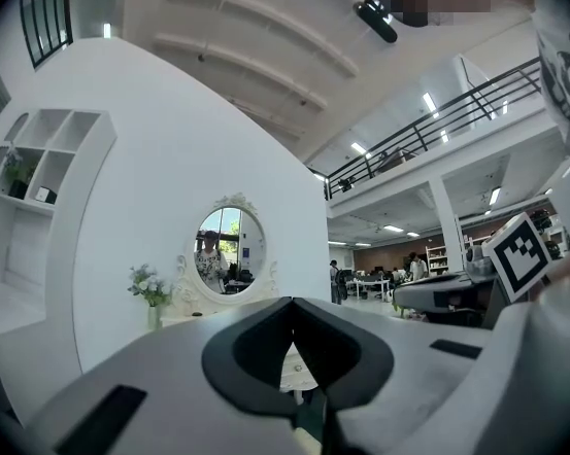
estimated depth of pixel column 158, row 187 - 0.79 m
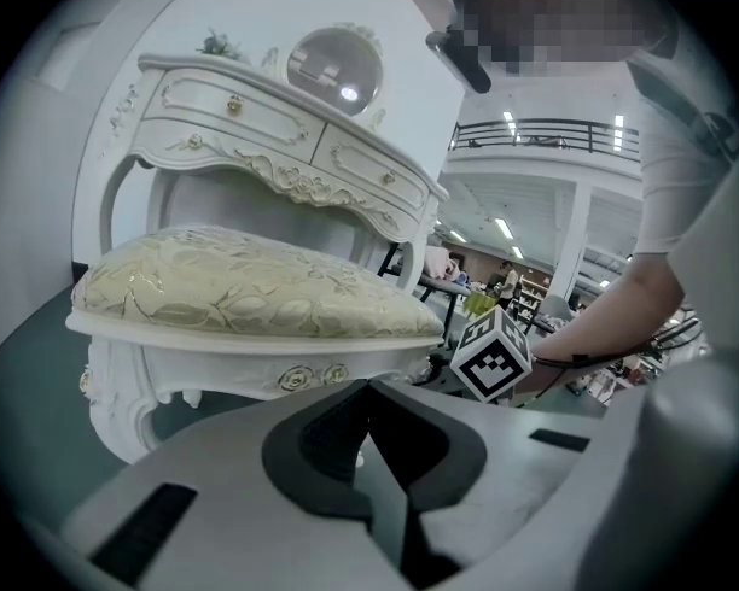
estimated depth of pixel column 310, row 239 - 0.85 m
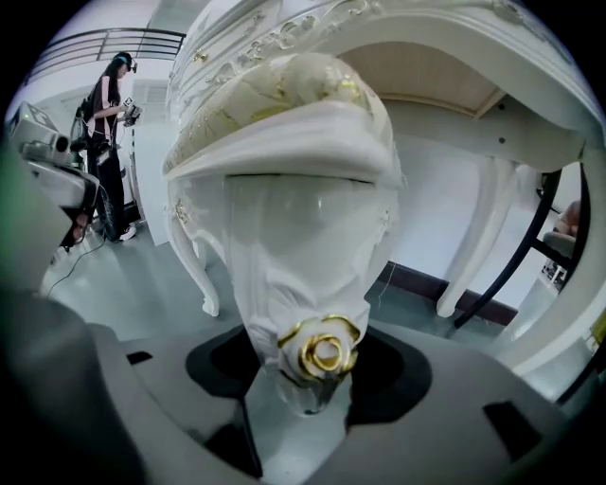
estimated depth of pixel column 404, row 171 - 0.37 m
